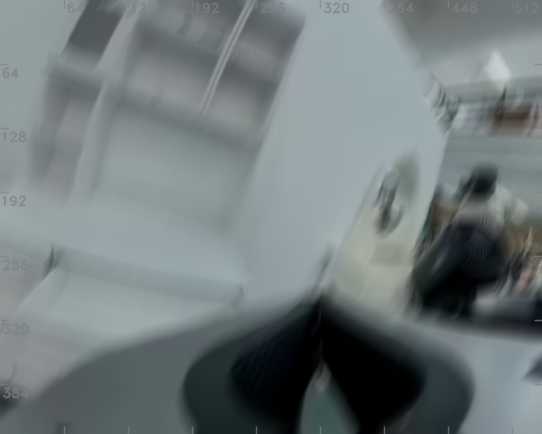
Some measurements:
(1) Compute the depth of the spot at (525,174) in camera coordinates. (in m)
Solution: 2.89
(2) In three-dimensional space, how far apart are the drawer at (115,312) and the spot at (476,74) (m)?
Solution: 7.53
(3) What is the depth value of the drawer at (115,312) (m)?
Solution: 0.64
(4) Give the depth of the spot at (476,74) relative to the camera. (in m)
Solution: 3.92
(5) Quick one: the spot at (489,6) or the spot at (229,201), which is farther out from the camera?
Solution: spot at (489,6)
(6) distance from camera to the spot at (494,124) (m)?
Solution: 2.96
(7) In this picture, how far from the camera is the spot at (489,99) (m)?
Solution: 2.92
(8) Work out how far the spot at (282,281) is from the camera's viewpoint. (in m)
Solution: 1.57
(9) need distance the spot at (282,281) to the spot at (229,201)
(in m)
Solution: 0.65
